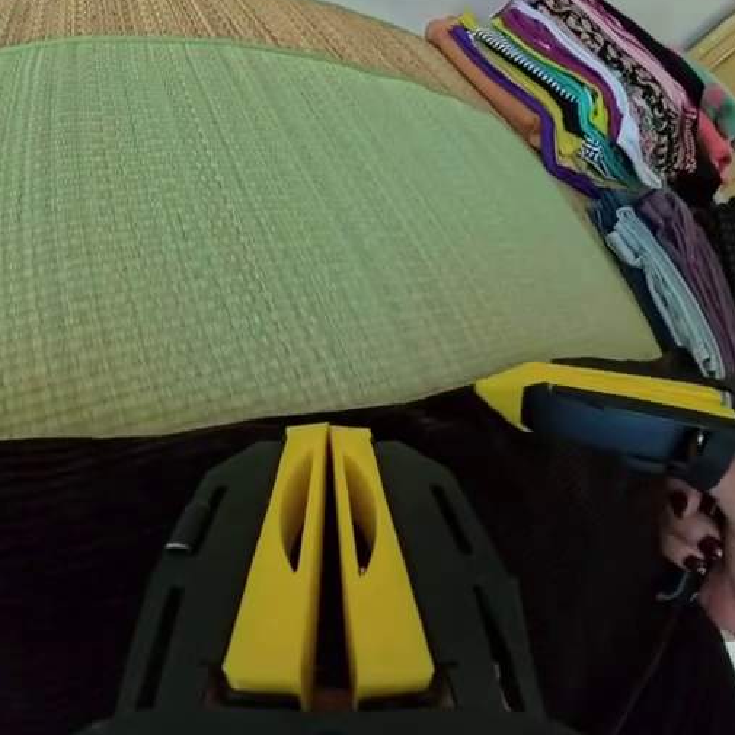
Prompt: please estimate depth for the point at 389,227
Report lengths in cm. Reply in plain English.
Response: The depth is 35.9 cm.

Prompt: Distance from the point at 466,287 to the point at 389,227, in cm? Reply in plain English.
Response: roughly 8.7 cm

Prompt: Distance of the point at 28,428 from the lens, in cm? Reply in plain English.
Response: Close to 15.7 cm.

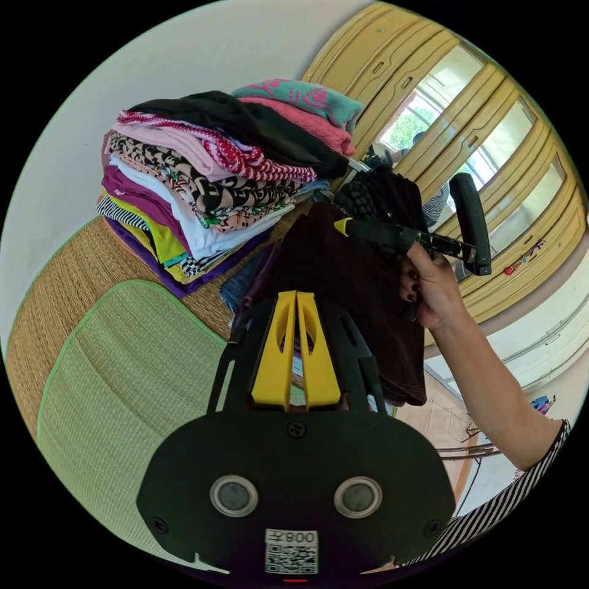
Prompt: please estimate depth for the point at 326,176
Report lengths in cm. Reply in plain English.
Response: The depth is 47.0 cm.

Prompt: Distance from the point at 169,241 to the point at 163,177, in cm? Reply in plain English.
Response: roughly 10.4 cm

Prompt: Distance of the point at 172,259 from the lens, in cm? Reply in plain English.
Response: Close to 25.3 cm.

